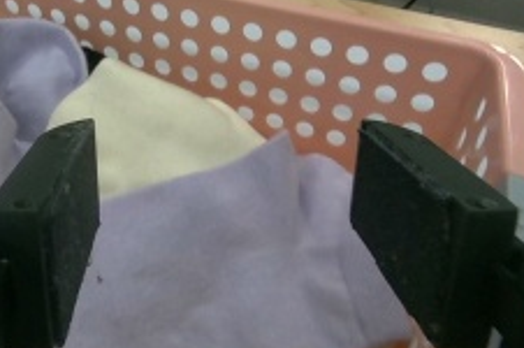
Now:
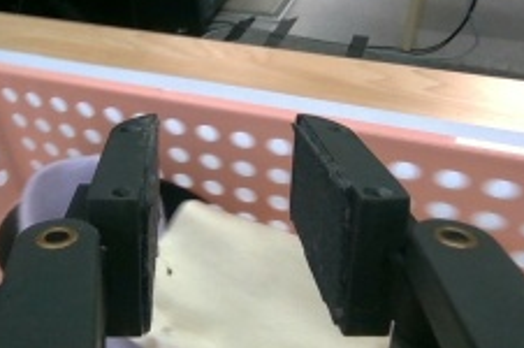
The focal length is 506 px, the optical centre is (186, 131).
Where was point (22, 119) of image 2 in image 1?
out of view
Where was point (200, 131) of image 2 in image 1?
[126, 4]
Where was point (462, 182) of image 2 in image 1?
[329, 48]
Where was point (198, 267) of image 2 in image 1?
[110, 106]
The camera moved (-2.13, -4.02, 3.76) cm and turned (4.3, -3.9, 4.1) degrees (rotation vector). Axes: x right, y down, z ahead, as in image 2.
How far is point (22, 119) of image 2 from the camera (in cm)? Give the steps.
In image 1: out of view, so can't triangulate
Depth by eye ≈ 25.7 cm
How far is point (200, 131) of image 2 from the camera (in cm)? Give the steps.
In image 1: (126, 4)
Lens distortion: small
Corrected for the turn = (126, 4) rotated by (-4.3, 3.9, -4.1) degrees = (154, 48)
Shift in y = 48 - 131 = -83 px
Pixels from centre = 48 - 131 = -83 px
Depth = (focal length × move down - pixels from centre × move ahead) / shift = (506 × (-4.02) - (-83) × 3.76) / (-83) = (-2034.12 - (-312.08)) / (-83) = -1722.04 / (-83) = 20.7 cm
